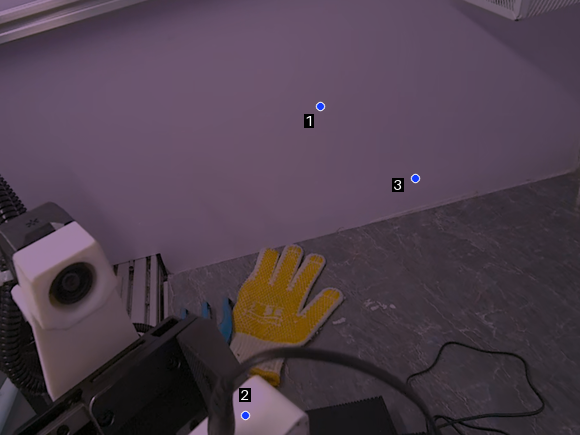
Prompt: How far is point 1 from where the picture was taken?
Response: 25.6 inches

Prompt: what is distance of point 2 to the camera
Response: 5.5 inches

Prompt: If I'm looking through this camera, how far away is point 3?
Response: 30.0 inches

